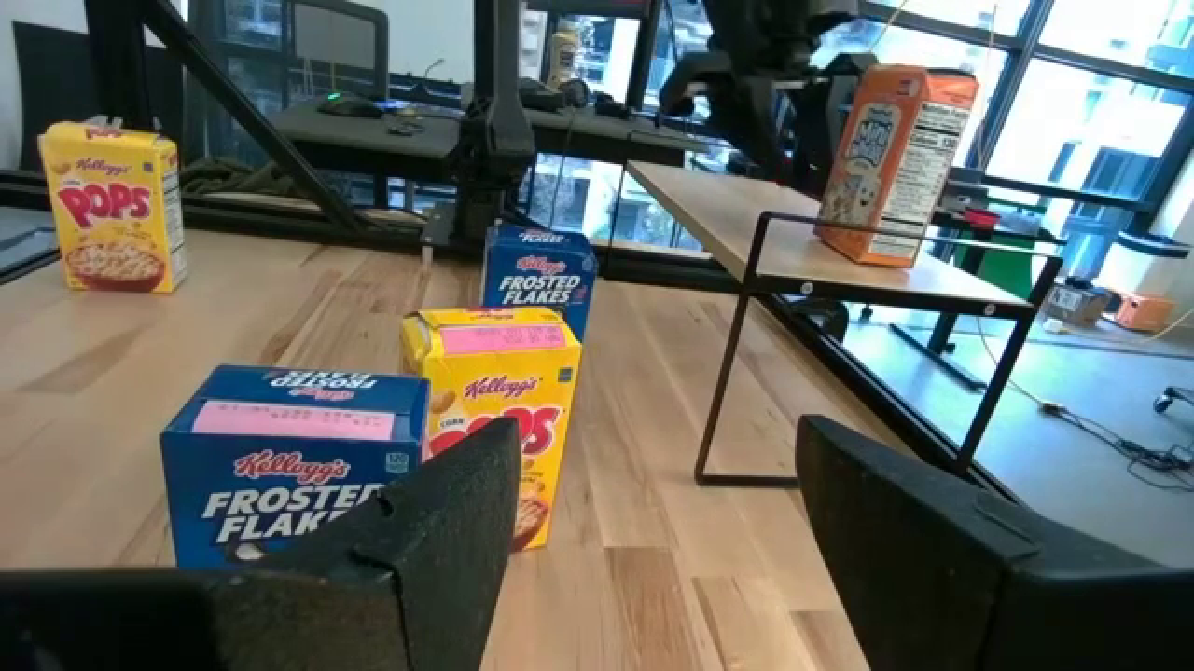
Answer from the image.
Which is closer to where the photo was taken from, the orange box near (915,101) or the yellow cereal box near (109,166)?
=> orange box
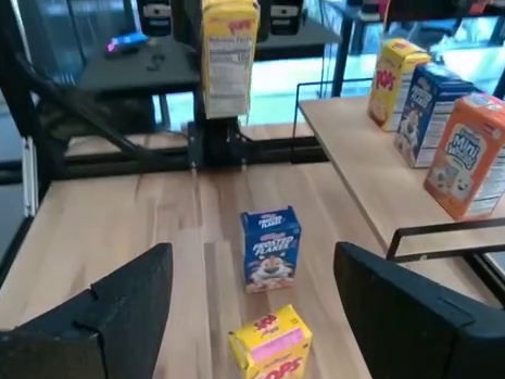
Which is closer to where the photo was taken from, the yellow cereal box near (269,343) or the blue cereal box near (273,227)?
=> yellow cereal box
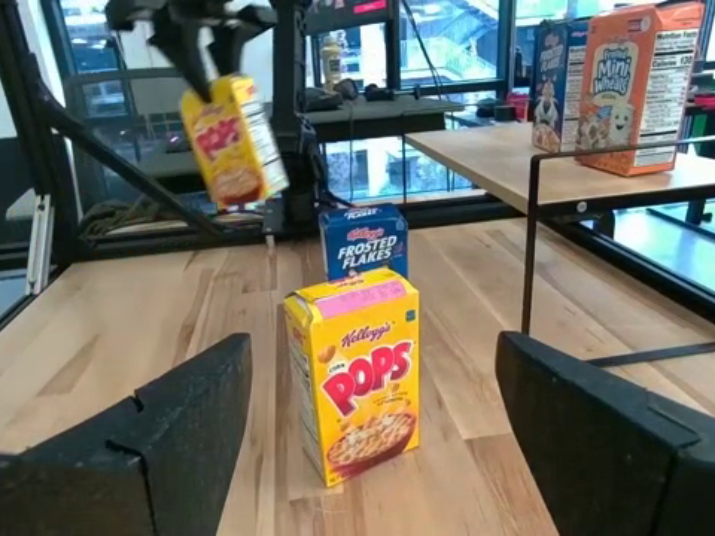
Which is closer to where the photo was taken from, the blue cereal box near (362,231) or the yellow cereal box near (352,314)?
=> yellow cereal box
